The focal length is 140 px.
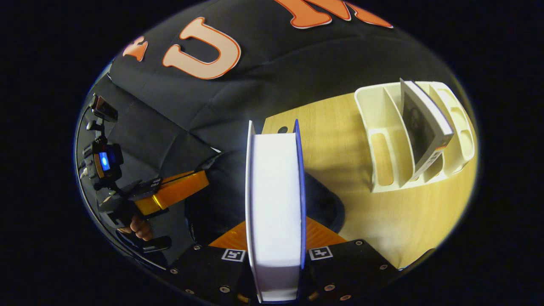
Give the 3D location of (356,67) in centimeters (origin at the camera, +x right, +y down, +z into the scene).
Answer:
(29.5, -35.3, 30.9)

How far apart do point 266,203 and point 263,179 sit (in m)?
0.019

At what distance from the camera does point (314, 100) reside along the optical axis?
58.6cm

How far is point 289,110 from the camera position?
677 millimetres

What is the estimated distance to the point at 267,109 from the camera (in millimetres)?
610

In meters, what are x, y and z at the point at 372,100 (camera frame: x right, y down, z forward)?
(0.269, -0.170, 0.268)

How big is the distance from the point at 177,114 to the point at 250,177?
2.088 ft

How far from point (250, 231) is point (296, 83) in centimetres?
56.1

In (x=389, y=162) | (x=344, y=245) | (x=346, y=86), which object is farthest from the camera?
(x=346, y=86)

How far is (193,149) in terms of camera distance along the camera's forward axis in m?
0.702

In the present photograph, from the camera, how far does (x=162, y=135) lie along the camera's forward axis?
55.7cm

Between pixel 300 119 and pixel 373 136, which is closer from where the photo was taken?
pixel 373 136

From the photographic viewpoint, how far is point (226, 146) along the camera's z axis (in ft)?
2.519

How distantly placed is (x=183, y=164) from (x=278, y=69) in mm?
764

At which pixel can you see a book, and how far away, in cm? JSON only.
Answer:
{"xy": [275, 204], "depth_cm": 8.7}

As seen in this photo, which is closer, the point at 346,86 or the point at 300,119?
the point at 346,86

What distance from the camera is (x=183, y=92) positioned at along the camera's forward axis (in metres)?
0.427

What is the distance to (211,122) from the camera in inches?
23.39
